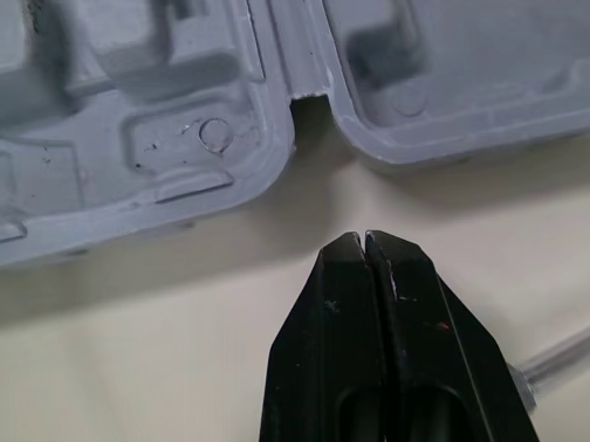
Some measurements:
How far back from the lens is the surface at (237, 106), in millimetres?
About 112 millimeters from the camera.
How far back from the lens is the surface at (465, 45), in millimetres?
About 110 millimeters from the camera.
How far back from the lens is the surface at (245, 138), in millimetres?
About 109 millimeters from the camera.
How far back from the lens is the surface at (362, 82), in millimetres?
About 107 millimeters from the camera.
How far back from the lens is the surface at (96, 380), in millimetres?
About 105 millimeters from the camera.
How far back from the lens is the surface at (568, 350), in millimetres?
About 99 millimeters from the camera.
